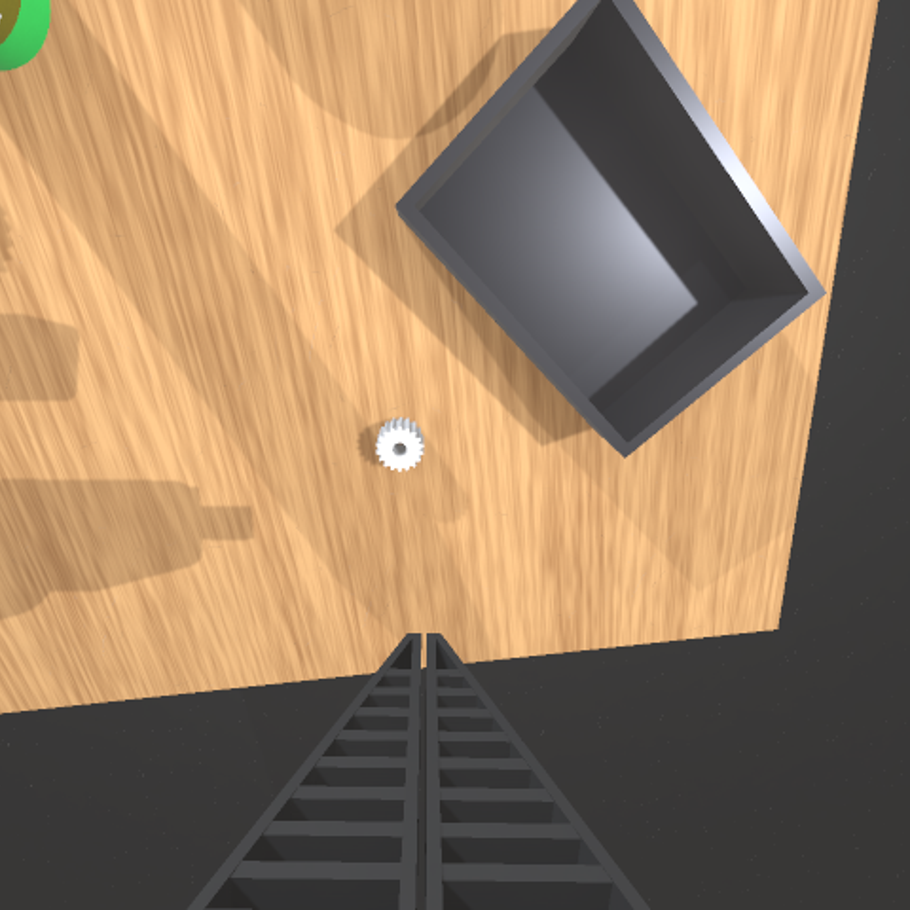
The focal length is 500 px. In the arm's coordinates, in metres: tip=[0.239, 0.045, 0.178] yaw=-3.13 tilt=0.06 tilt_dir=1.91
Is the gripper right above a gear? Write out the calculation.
Gear: at (400, 435)
Where the gripper would land: (420, 438)
Error right in the picture ~ -0.010 m
Error up in the picture ~ 0.001 m
Picture right, in the arm's axes = (cos(yaw), sin(yaw)) = (cos(-3.13), sin(-3.13)) = (-1.000, -0.012)
Picture up, in the arm's axes = (-sin(yaw), cos(yaw)) = (0.012, -1.000)
Move = error right * picture right + error up * picture up = -0.010 * (-1.000, -0.012) + 0.001 * (0.012, -1.000) = (0.010, -0.001) m
Target = tip + move = (0.239, 0.045) + (0.010, -0.001) = (0.249, 0.044) m
Distance to move = sqrt(0.010**2 + (-0.001)**2) = 0.010 m
Lined up (within 0.02 m)? 0.010 < 0.02, so yes
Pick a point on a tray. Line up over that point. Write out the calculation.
Tray: at (611, 226)
Where the gripper would land: (420, 438)
Error right in the picture ~ 0.082 m
Error up in the picture ~ 0.092 m
Picture right, in the arm's axes = (cos(yaw), sin(yaw)) = (cos(-3.13), sin(-3.13)) = (-1.000, -0.012)
Picture up, in the arm's axes = (-sin(yaw), cos(yaw)) = (0.012, -1.000)
Move = error right * picture right + error up * picture up = 0.082 * (-1.000, -0.012) + 0.092 * (0.012, -1.000) = (-0.081, -0.093) m
Target = tip + move = (0.239, 0.045) + (-0.081, -0.093) = (0.158, -0.048) m
Distance to move = sqrt((-0.081)**2 + (-0.093)**2) = 0.123 m
Lined up already (within 0.02 m)? 0.123 >= 0.02, so no
